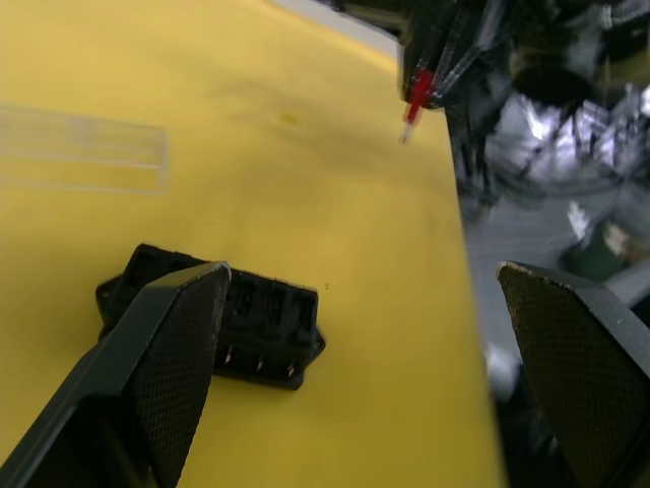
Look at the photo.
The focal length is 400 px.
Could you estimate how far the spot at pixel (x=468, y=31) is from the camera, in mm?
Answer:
I'd say 125 mm.
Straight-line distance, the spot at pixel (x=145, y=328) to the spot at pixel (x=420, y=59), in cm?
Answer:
Roughly 11.0 cm.
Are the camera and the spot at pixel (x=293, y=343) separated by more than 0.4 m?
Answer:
nope
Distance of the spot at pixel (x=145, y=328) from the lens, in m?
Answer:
It's 0.064 m away.
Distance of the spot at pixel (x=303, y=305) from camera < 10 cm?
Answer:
nope
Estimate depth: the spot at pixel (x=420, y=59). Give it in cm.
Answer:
Somewhere near 12.5 cm.
